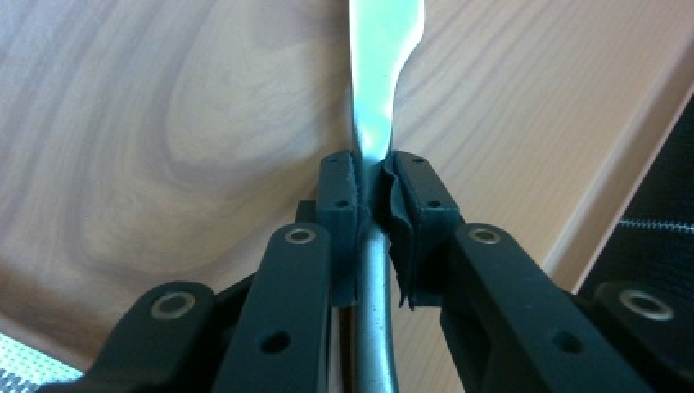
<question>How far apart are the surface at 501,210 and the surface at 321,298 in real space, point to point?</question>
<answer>The actual distance between the surface at 501,210 and the surface at 321,298 is close to 10.7 centimeters.</answer>
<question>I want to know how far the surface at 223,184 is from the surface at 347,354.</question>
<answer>The straight-line distance between the surface at 223,184 and the surface at 347,354 is 6.1 centimeters.</answer>
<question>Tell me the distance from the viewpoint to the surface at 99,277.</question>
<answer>The surface at 99,277 has a depth from the camera of 8.9 centimeters.</answer>
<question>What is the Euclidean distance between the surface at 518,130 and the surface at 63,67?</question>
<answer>Taking depth into account, the surface at 518,130 and the surface at 63,67 are 14.8 centimeters apart.</answer>
